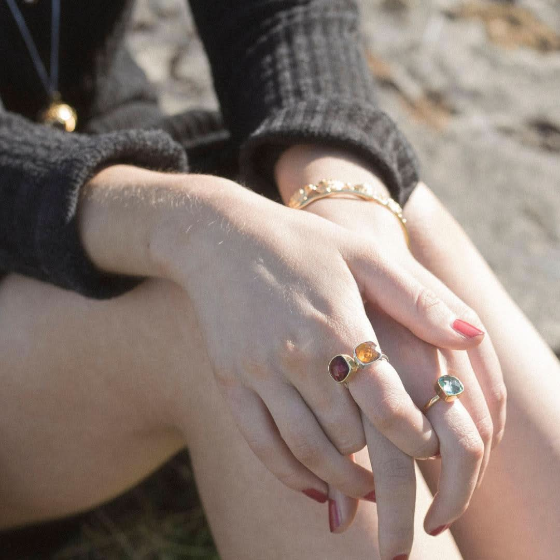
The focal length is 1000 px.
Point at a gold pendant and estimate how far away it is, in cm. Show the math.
Pixel: (60, 116)
Edge pixels: (44, 110), (77, 123)
Apparent span = sqrt((77 - 44)^2 + (123 - 110)^2) = 35 px
Actual span ≈ 2.2 cm
Distance = focal length * actual span / apparent span = 1000 * 2.2 / 35 = 62.9 cm
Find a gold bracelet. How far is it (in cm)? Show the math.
Pixel: (345, 191)
Edge pixels: (299, 189), (402, 209)
Apparent span = sqrt((402 - 299)^2 + (209 - 189)^2) = 105 px
Actual span ≈ 5.2 cm
Distance = focal length * actual span / apparent span = 1000 * 5.2 / 105 = 49.5 cm
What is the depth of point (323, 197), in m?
0.489
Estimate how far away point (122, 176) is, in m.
0.481
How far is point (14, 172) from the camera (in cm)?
49.1
